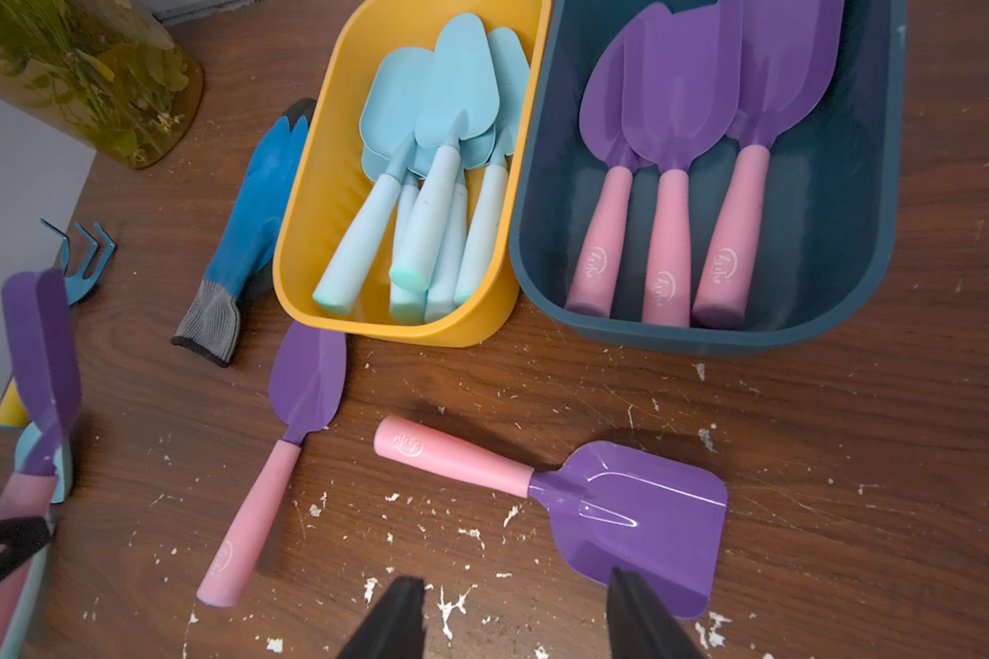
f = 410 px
In this wrist-cam shot, is the yellow plastic tub at (387,23) on the left or the right side of the fingers? Answer: left
Is the arm lined up on the pale aqua shovel at (460,95), give or take 2 inches? (Y/N) Answer: N
I'm aiming for the dark teal plastic tub at (829,214): left or right from here? Answer: right
